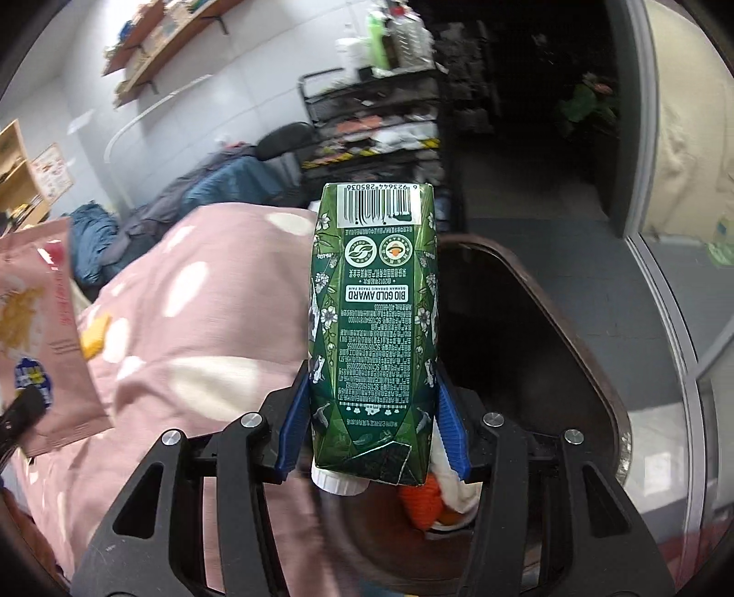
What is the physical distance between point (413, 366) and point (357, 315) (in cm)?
2.7

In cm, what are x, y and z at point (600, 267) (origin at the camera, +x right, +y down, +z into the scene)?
(101.4, -13.3, 95.0)

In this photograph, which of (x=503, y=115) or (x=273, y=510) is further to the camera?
(x=503, y=115)

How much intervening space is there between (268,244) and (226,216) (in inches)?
4.90

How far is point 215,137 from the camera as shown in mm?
1217

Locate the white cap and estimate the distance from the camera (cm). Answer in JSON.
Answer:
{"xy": [337, 482], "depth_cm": 10.2}

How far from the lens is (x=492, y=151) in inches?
82.57

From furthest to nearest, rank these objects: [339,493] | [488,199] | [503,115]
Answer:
[503,115] → [488,199] → [339,493]

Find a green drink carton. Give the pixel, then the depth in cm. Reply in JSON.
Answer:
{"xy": [374, 322], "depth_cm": 9.9}

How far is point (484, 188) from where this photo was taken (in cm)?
166.1

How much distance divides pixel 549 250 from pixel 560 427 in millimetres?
1171

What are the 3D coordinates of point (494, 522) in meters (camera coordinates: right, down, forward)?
(0.026, 0.048, 0.042)

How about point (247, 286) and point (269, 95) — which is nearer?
point (247, 286)

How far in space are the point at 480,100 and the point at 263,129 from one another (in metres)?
2.319

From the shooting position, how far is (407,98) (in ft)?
1.764

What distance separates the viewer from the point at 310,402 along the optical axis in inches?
3.99

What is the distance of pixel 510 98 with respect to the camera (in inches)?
89.32

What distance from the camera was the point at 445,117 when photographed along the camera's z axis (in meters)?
0.514

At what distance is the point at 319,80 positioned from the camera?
3.044ft

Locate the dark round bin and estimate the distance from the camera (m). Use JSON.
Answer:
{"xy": [504, 329], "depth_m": 0.295}
